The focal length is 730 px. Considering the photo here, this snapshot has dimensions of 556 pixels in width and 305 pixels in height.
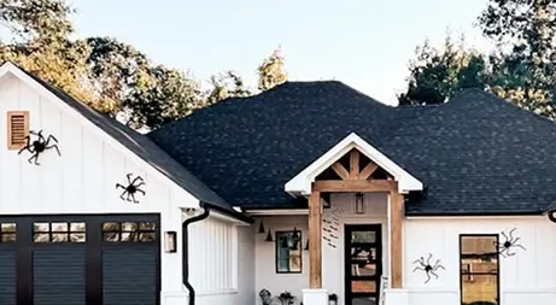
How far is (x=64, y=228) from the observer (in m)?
13.9

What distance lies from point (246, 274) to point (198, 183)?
2389mm

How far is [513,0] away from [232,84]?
14.3 m

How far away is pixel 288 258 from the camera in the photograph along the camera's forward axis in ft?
55.7

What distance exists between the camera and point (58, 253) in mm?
13863

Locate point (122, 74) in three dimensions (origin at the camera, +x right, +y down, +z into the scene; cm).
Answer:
(-815, -410, 3958)

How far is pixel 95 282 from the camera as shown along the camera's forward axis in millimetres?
13680

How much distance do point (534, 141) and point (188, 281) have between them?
857 centimetres

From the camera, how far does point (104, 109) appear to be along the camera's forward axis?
34646mm

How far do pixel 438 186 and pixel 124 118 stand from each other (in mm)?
23640

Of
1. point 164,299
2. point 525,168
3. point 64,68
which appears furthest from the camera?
point 64,68

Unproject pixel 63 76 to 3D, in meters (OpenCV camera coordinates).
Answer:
(-8.21, -2.89, 29.06)

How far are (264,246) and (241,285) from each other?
1421 mm

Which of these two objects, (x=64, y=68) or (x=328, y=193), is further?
(x=64, y=68)

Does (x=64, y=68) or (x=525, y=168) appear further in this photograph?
(x=64, y=68)

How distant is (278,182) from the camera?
16468 mm

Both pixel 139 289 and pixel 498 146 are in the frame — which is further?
pixel 498 146

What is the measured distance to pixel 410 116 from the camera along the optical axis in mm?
18448

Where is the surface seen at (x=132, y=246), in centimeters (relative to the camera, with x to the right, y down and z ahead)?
(-267, 174, 1362)

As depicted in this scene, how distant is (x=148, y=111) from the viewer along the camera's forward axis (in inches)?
1369

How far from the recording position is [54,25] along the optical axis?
91.8ft

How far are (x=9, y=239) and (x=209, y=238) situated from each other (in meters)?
3.70

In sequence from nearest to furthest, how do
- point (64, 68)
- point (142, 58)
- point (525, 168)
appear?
point (525, 168)
point (64, 68)
point (142, 58)
